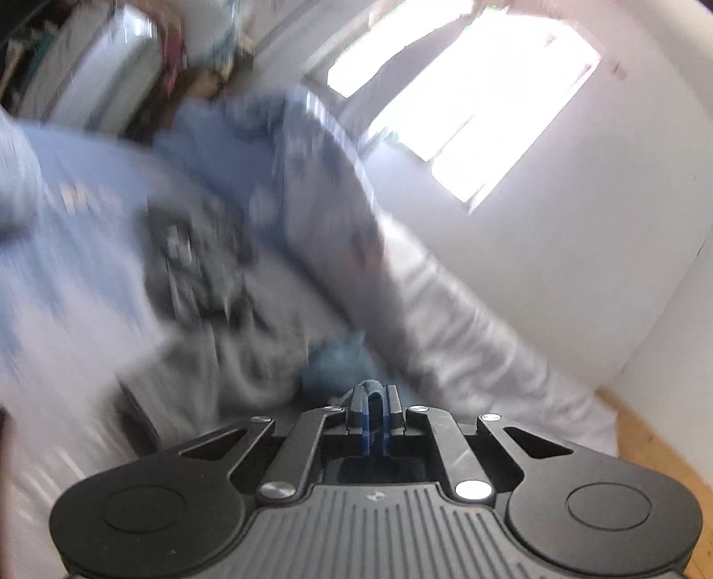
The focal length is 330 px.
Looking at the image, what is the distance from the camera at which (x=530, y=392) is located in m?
0.856

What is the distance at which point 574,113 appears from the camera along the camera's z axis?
111.8 cm

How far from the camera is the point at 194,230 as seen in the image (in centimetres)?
40.9

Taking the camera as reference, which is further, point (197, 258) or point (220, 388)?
point (197, 258)

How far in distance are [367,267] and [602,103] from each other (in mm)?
1493

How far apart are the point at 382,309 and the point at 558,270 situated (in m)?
0.987

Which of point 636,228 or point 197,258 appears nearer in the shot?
point 197,258

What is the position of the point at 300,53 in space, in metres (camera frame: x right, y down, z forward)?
(-0.332, -1.147, 1.118)

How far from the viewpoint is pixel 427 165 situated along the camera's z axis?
1.238 metres

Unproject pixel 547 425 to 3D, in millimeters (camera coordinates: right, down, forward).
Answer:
(447, 293, 746)

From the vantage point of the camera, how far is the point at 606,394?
1312mm

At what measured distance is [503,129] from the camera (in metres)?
1.240

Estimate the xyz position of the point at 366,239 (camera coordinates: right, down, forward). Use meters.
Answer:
(-0.017, -0.149, 0.675)

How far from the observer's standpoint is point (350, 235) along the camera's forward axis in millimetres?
680

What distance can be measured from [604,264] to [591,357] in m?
0.446

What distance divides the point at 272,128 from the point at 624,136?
156.3 centimetres

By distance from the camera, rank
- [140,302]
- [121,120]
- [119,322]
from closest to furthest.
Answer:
[119,322] → [140,302] → [121,120]

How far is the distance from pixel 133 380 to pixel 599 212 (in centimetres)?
163.7

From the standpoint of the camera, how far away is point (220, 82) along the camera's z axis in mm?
972

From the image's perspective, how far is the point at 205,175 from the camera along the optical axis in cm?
75.2

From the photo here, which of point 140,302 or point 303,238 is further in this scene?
point 303,238

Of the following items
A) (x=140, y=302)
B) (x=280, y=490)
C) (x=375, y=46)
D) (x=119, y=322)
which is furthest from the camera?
(x=375, y=46)

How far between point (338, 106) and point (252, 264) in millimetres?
877
